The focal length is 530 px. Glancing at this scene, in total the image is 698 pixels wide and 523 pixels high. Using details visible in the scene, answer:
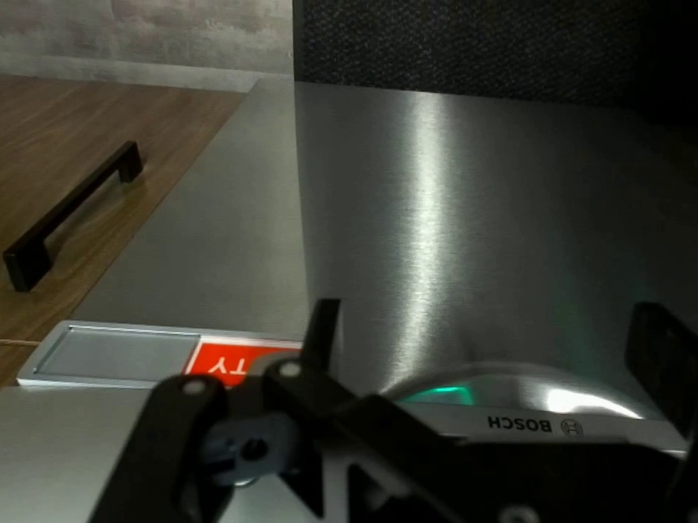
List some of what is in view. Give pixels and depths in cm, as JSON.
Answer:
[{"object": "steel dishwasher", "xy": [364, 217], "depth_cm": 49.8}]

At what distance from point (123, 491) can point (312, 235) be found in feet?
1.270

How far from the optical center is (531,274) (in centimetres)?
43.0

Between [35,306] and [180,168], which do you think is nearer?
[35,306]

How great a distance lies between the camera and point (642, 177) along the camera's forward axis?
0.616 metres

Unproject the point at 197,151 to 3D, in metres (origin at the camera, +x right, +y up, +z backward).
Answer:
(-0.180, 0.132, -0.651)

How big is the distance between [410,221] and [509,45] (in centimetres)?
52.4

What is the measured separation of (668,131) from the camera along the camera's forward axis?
2.545 ft

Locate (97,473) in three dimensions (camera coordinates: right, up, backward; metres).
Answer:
(-0.120, -0.102, -0.265)

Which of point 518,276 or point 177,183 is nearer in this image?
point 518,276

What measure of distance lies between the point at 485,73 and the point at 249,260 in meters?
0.637

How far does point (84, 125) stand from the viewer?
70.8 centimetres

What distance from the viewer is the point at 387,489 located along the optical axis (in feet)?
0.269

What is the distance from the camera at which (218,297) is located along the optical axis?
1.272ft

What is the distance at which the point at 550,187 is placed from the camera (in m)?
0.576

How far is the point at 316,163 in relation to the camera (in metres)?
0.595

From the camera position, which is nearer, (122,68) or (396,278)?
(396,278)

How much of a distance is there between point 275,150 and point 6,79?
0.516 meters
